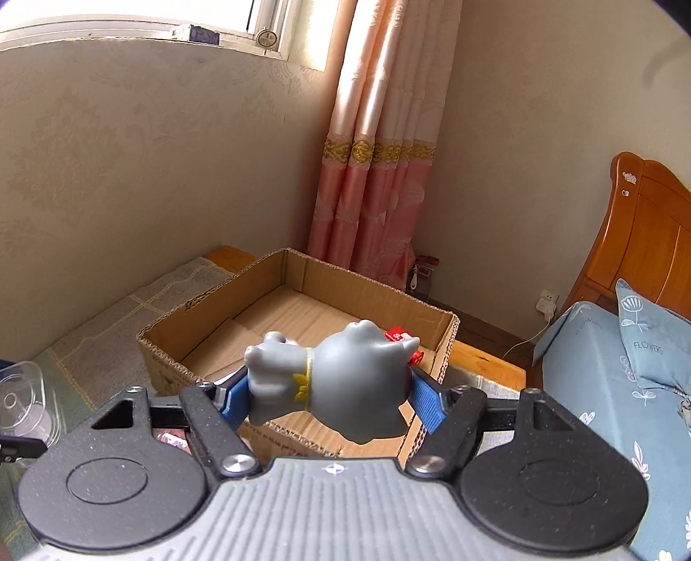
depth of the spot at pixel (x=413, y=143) Approx. 86.4cm.
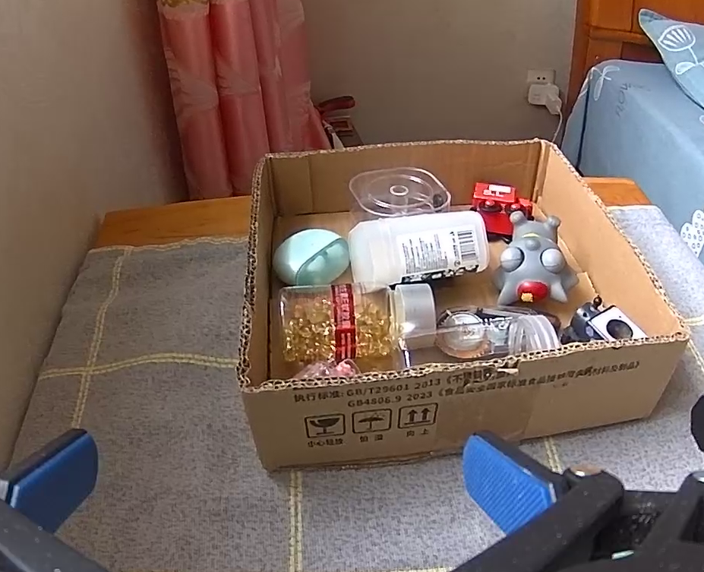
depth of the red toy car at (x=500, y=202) Approx. 45.0cm.
